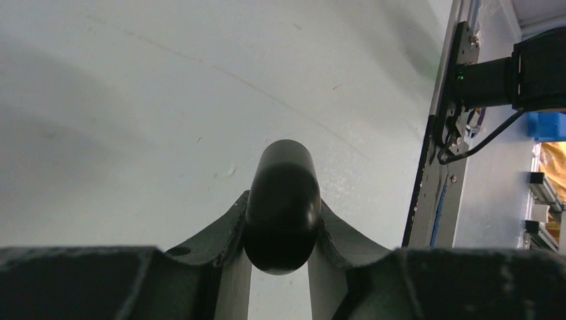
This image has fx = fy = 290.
From the camera, how far is the black case @ (x=280, y=170)? Answer: About 98 mm.
How far does the camera sit from point (x=178, y=86)? Answer: About 178 mm.
Which one is farther, camera-wise: point (x=310, y=143) or point (x=450, y=211)? Answer: Point (x=450, y=211).
the depth at point (x=95, y=149)? Answer: About 152 mm.
Camera-to-point (x=471, y=211) range? Answer: About 465 mm.
Point (x=139, y=31) is how far from the camera? Answer: About 164 mm.
Let me check the distance from point (x=139, y=31) to the black case @ (x=280, y=170). Answer: About 132 mm.
What's the spatial distance between point (x=484, y=193) and point (x=95, y=149)? Answer: About 572 mm.
